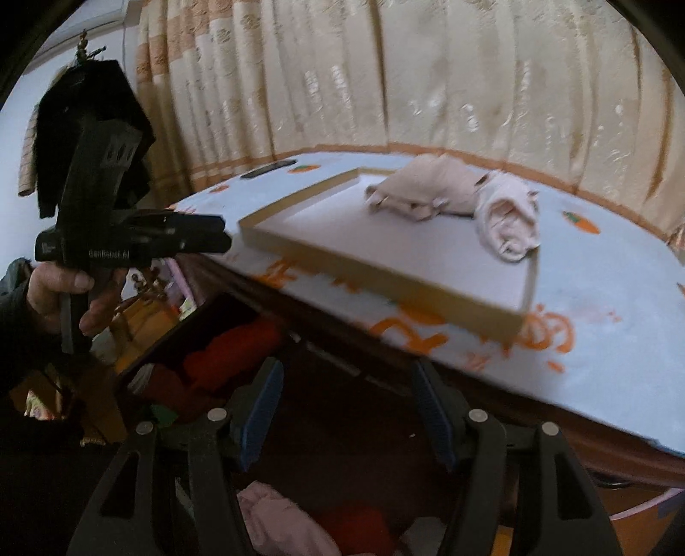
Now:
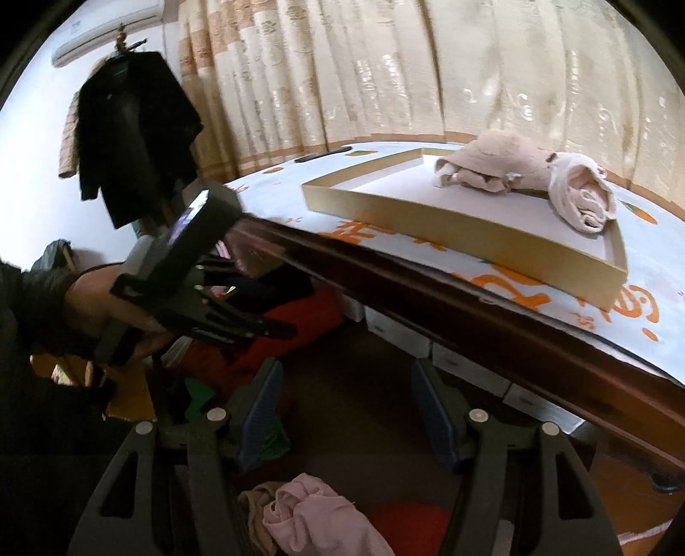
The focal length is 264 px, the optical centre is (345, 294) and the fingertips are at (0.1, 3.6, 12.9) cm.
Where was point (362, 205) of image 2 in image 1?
[288, 246]
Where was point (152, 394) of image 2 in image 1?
[123, 416]
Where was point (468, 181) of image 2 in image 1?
[395, 208]
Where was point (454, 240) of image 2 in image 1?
[365, 284]
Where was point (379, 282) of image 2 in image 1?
[301, 320]
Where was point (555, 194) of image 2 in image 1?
[480, 221]
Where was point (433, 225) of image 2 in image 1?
[348, 270]
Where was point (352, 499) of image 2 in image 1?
[295, 500]
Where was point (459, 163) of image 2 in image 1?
[387, 191]
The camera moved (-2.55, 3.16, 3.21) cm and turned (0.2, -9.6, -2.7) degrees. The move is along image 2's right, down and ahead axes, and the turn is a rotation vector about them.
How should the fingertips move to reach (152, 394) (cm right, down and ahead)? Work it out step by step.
In image 1: (123, 416)
Lens distortion: too large to triangulate
Depth ≈ 19.3 cm
Right of the camera ≈ -19.0 cm
Down from the camera ≈ 9.9 cm
Offset = (right, down, depth) − fingertips = (-19.0, 9.9, 19.3) − (0.1, 3.6, 12.9) = (-19.1, 6.3, 6.4) cm
Is that point where the fingertips would close? no
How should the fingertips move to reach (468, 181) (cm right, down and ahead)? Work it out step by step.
In image 1: (395, 208)
Lens distortion: too large to triangulate
Depth ≈ 26.3 cm
Right of the camera ≈ 14.3 cm
Down from the camera ≈ -13.2 cm
Offset = (right, down, depth) − fingertips = (14.3, -13.2, 26.3) − (0.1, 3.6, 12.9) = (14.2, -16.8, 13.4) cm
Is that point where the fingertips would close? no
